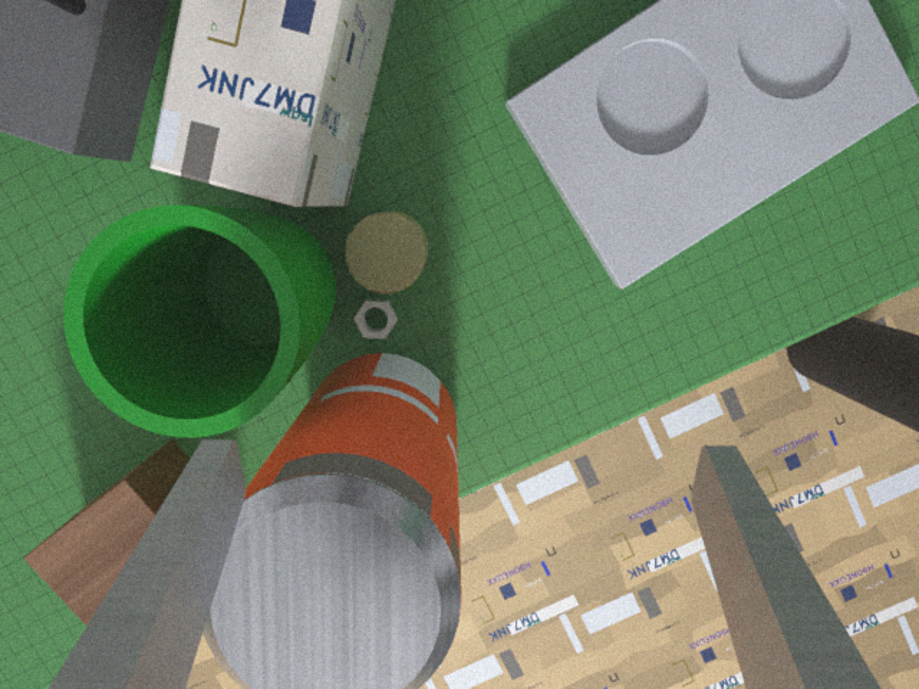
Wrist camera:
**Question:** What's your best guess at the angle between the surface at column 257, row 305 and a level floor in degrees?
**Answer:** 0

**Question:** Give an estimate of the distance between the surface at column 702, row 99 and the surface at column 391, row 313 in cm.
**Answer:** 12.6

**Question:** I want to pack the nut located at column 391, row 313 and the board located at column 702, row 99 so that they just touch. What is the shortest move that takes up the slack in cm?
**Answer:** 7.0

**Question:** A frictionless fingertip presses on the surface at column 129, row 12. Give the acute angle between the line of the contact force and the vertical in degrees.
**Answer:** 90

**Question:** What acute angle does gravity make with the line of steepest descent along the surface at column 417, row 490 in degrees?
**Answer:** 0

